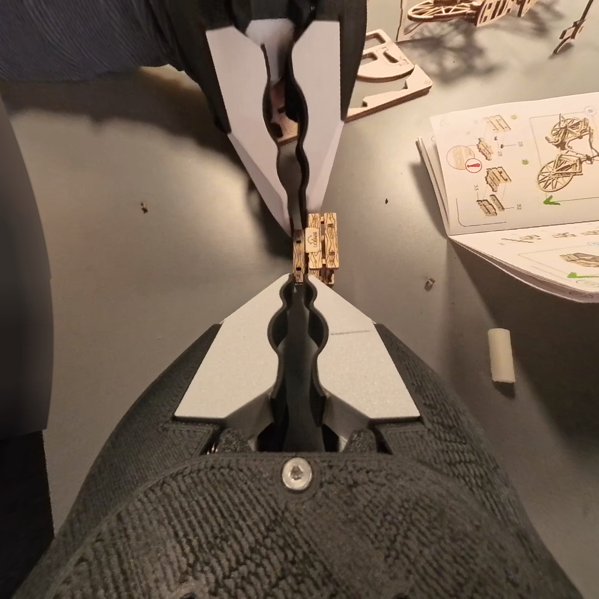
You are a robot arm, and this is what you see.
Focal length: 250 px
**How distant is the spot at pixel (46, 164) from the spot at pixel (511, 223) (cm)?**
Roughly 35.1 cm in a straight line.

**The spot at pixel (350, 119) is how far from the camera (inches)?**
I'd say 8.0 in.

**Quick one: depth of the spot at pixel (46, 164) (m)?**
The camera is 0.205 m from the spot at pixel (46, 164).

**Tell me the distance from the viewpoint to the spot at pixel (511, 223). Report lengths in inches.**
Estimated at 6.4 in.

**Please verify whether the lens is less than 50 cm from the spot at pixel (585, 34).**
Yes

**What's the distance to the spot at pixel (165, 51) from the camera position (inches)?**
7.8 in, roughly.

